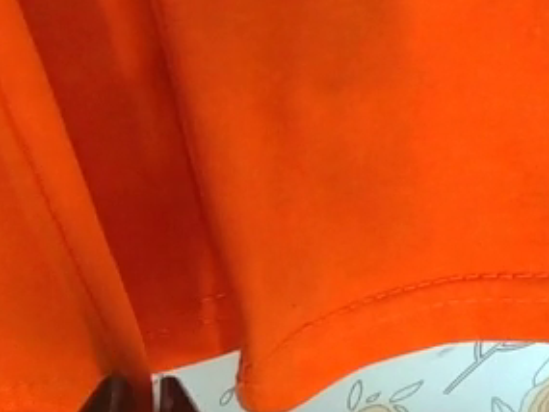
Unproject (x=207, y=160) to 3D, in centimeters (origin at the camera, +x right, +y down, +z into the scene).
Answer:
(-1.4, -0.9, 15.3)

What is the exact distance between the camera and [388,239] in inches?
6.99

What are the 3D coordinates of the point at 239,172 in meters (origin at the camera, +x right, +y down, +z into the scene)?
(-0.007, -0.007, 0.155)

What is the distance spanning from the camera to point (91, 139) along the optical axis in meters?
0.152

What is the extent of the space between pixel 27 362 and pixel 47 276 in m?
0.024

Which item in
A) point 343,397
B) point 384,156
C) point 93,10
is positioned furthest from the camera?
point 343,397

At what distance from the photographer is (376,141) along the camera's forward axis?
165 mm

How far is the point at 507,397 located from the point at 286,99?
12.4 centimetres

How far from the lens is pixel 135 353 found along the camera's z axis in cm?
15.2

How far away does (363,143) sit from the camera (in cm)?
16.4

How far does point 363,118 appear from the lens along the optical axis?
0.530 feet

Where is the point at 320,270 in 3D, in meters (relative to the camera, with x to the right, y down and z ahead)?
(0.010, 0.015, 0.172)

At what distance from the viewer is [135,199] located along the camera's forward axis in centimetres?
16.1

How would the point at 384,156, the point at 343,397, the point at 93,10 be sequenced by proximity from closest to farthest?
1. the point at 93,10
2. the point at 384,156
3. the point at 343,397

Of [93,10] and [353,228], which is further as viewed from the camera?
[353,228]

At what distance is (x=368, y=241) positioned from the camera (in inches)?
6.91

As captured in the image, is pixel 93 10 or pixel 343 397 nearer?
pixel 93 10

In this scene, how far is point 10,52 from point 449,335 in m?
0.120

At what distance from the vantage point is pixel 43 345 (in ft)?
0.518

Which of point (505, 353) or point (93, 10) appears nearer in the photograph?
point (93, 10)

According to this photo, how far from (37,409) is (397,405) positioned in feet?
0.340

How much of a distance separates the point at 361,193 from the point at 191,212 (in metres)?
0.037
